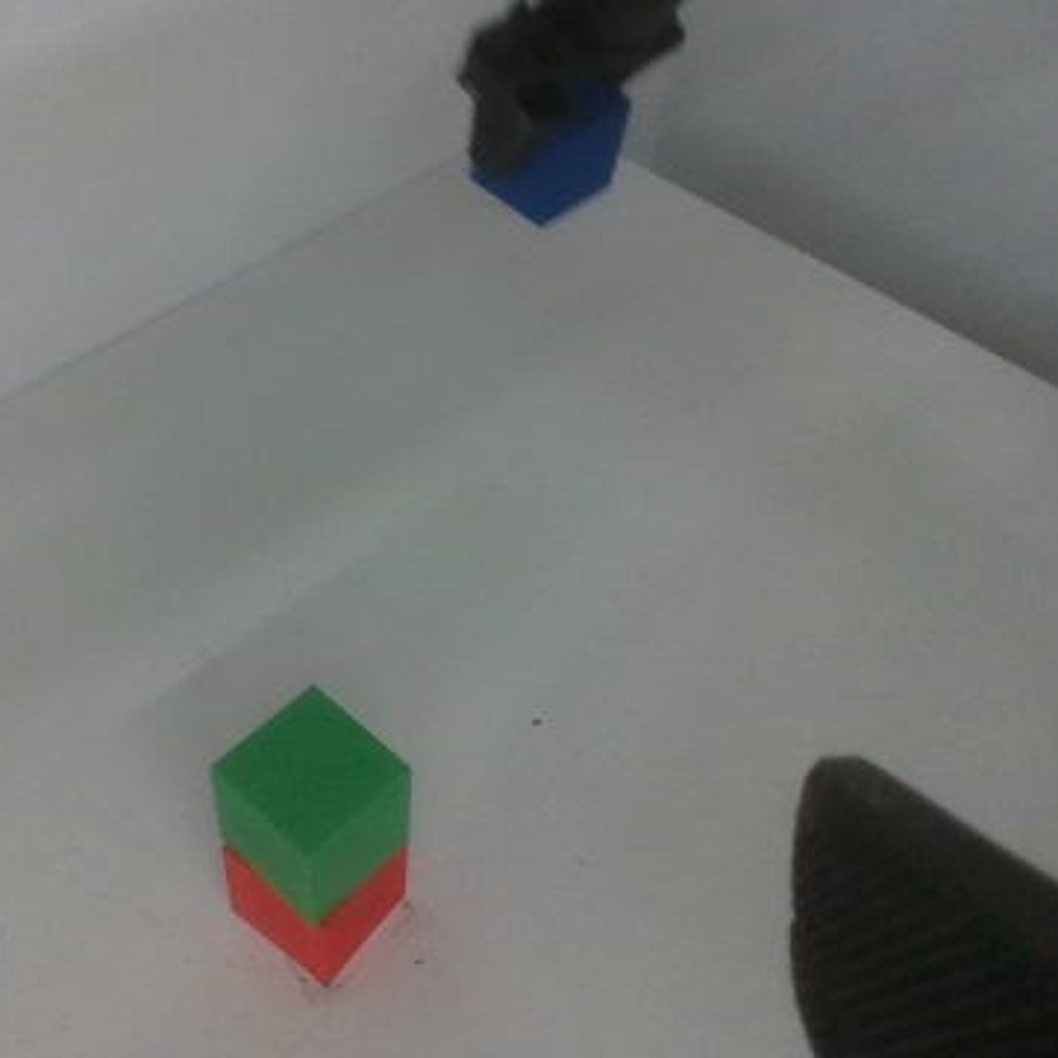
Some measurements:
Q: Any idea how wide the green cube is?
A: 6.6 centimetres.
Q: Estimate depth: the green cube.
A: 46.1 centimetres.
